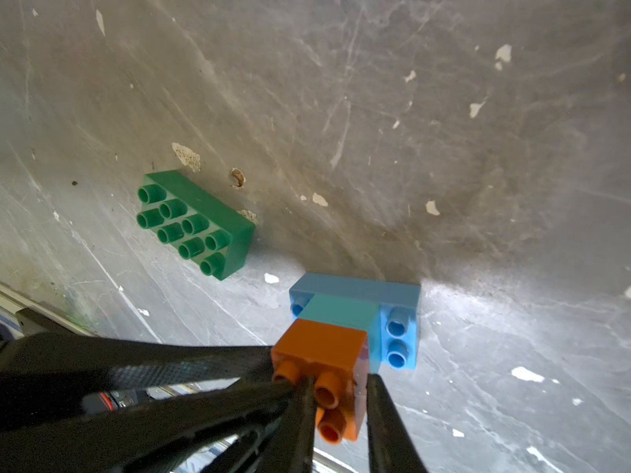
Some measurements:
Question: At what distance from the camera does the orange-brown brick at [318, 350] appear (cm)? Round it.
Answer: About 9 cm.

Question: I need the width of the long green brick at [192, 222]. In cm, please. Round it.
Answer: About 3 cm.

